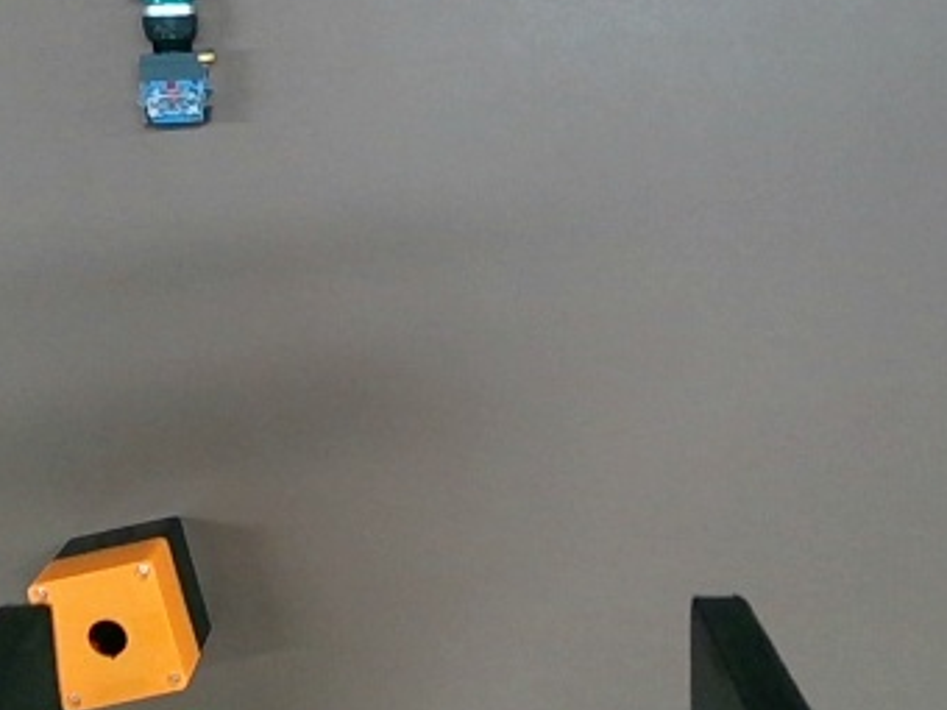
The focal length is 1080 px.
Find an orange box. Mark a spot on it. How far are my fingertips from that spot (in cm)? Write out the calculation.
Where the fingertips would meet: pixel (375, 619), depth ≈ 16.4 cm
Orange box: pixel (121, 586), depth ≈ 58.3 cm
Ahead = object depth − fingertip depth = 58.3 − 16.4 = 41.9 cm
Right of the fingertips ≈ -16.6 cm
Down from the fingertips ≈ 13.5 cm
Straight-line distance = √(ahead² + right² + down²) = √(41.9² + (-16.6)² + 13.5²) = 47.0 cm
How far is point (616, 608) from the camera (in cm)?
65.0
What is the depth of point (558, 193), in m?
0.618
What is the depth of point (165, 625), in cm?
58.6
